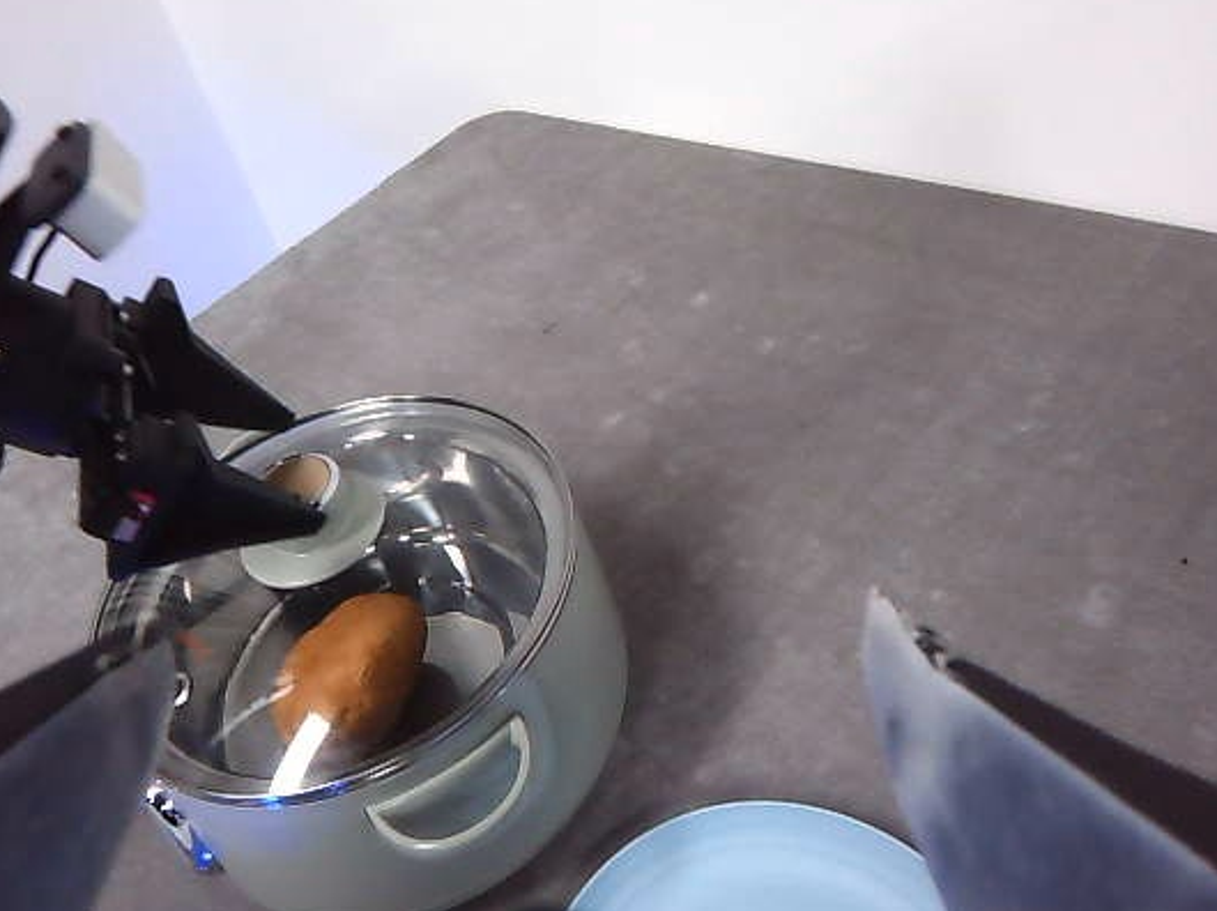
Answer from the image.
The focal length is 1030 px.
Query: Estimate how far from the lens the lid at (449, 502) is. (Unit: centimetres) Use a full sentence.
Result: The estimated depth of the lid at (449, 502) from the camera is 58.0 cm.
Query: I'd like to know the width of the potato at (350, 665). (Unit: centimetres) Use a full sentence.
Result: The potato at (350, 665) is approximately 6.4 cm in width.
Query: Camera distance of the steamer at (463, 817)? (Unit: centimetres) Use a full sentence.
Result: The distance from the camera to the steamer at (463, 817) is 43.5 cm.
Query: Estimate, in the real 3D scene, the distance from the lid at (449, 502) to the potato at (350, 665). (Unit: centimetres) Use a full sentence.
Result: As the crow flies, the lid at (449, 502) to the potato at (350, 665) is 12.0 cm.
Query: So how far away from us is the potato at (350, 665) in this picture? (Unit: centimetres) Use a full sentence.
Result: The potato at (350, 665) is at a depth of 49.3 cm.
